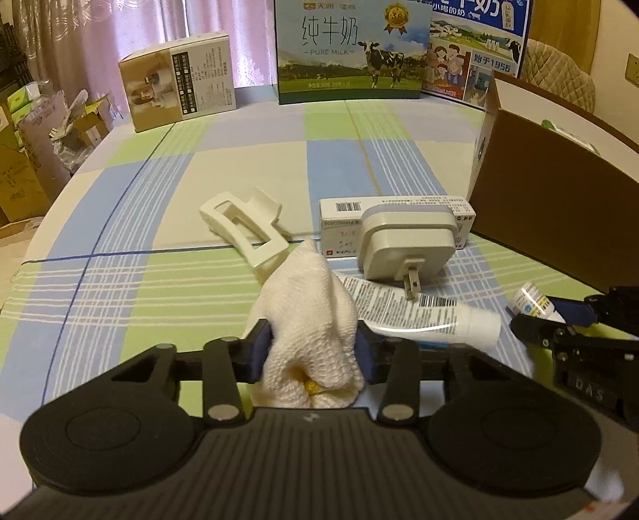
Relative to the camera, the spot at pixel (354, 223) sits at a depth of 21.3 cm.
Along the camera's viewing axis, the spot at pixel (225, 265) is 22.8 cm out.
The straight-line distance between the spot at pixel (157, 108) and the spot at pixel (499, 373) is 52.2 cm.
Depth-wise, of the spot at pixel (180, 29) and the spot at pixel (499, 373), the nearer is the spot at pixel (499, 373).
